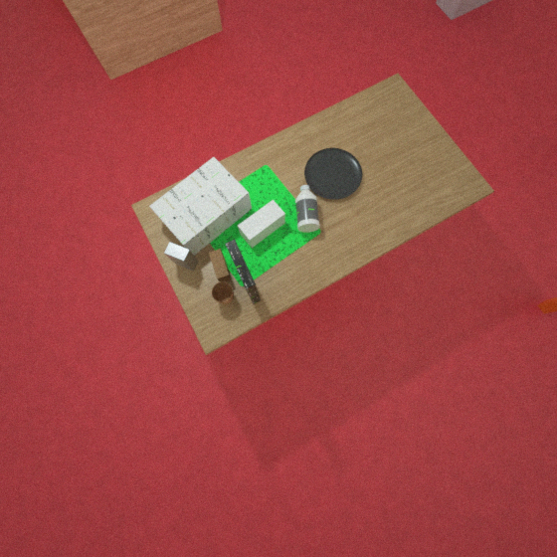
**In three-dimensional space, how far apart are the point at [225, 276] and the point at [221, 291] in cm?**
6

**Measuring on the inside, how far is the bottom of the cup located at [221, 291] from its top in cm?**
6

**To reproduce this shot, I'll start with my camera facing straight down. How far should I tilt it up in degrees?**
14

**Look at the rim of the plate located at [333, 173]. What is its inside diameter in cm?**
19

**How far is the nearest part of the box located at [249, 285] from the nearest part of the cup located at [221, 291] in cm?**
4

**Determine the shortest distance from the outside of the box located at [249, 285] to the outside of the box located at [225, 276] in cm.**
3

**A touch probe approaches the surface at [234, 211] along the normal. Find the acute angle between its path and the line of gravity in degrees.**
89

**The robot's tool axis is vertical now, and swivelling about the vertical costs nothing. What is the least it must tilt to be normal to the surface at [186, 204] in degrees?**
0

